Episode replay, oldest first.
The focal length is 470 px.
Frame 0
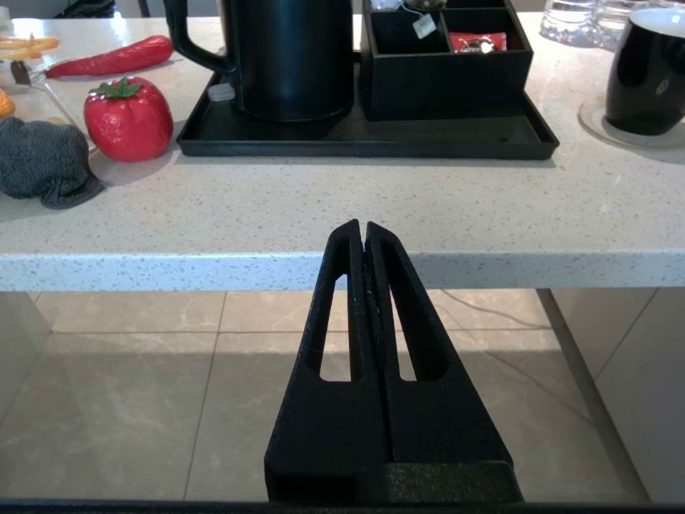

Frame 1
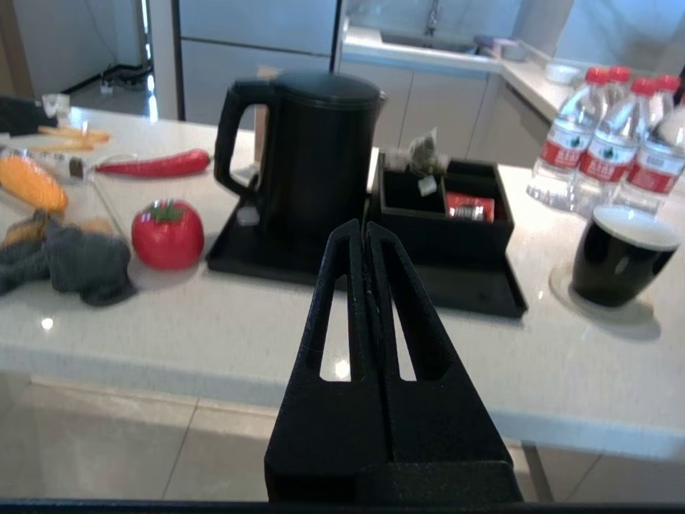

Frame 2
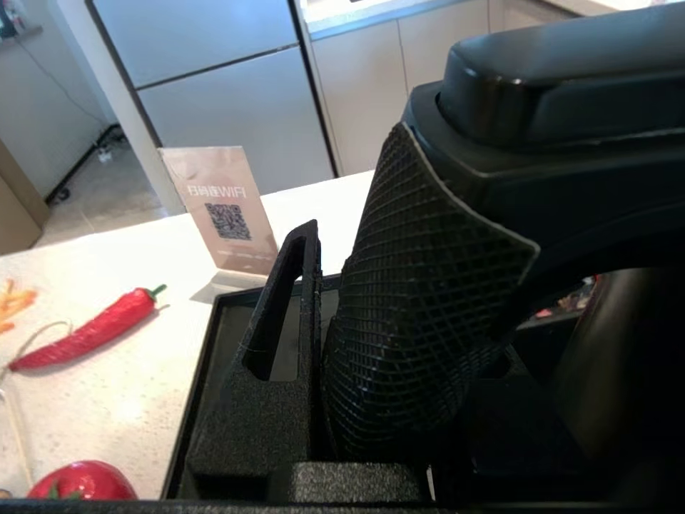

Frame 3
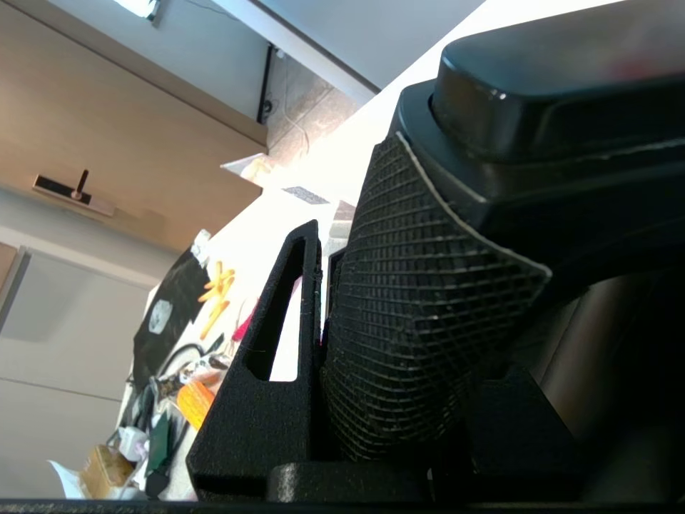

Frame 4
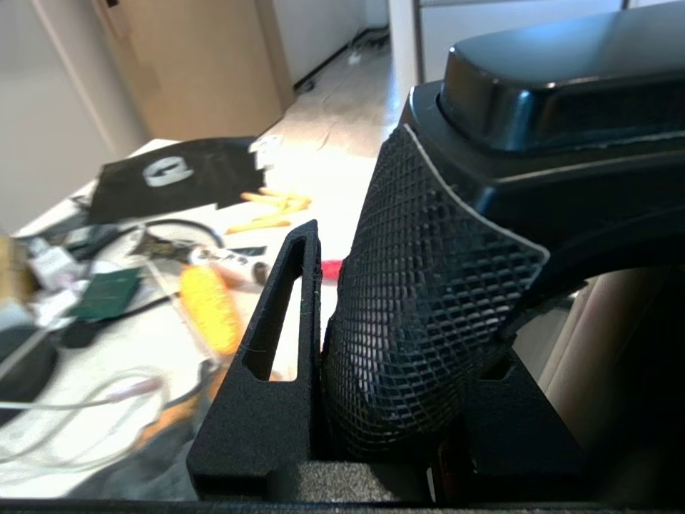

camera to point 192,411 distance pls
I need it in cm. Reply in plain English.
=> The estimated depth of point 192,411 from the camera is 38.8 cm.
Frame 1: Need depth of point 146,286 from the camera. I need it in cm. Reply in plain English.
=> The distance between the lens and point 146,286 is 47.2 cm.
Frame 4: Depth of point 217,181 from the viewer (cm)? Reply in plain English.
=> The range from the camera to point 217,181 is 75.8 cm.
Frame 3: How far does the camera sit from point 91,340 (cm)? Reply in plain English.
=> Point 91,340 lies at roughly 185.0 cm from the camera.
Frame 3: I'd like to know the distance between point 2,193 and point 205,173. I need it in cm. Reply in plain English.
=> Going straight from point 2,193 to point 205,173 covers 105.6 cm.
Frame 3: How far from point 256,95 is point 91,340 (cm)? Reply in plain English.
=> In the real scene, point 91,340 and point 256,95 are separated by 234.8 cm, point to point.
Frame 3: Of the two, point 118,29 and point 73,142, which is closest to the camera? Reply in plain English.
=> Of point 118,29 and point 73,142, the lower depth value goes to point 73,142.
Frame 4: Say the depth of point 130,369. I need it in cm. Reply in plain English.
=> Point 130,369 sits 47.7 cm from the camera.
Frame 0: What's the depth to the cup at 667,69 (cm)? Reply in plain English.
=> Looking through the camera, the cup at 667,69 is about 43.1 cm away.
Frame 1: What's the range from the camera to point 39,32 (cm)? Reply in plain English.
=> Point 39,32 lies at roughly 292.4 cm from the camera.
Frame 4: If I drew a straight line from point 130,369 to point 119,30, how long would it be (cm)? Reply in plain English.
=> The actual distance between point 130,369 and point 119,30 is close to 197.4 cm.
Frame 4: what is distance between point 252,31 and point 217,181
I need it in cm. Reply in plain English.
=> The segment joining point 252,31 and point 217,181 has a length of 228.3 cm.
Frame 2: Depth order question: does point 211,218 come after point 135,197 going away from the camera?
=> Nope
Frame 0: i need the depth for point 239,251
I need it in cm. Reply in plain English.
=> In camera coordinates, point 239,251 has a depth of 34.3 cm.
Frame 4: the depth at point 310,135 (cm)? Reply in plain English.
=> In camera coordinates, point 310,135 has a depth of 278.3 cm.
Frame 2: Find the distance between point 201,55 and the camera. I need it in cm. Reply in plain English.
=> The picture puts point 201,55 at a depth of 164.1 cm.
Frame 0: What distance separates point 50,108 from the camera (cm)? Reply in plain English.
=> Point 50,108 lies at roughly 52.0 cm from the camera.
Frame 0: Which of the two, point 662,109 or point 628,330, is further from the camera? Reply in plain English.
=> Between point 628,330 and point 662,109, the one that lies farther from the camera is point 628,330.
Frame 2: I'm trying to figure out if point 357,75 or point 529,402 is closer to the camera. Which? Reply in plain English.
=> In the depth comparison of point 357,75 and point 529,402, the closer one is point 529,402.
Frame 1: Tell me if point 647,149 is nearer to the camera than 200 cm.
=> Yep
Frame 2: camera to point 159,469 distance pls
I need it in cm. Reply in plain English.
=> The camera sees point 159,469 at a depth of 35.0 cm.
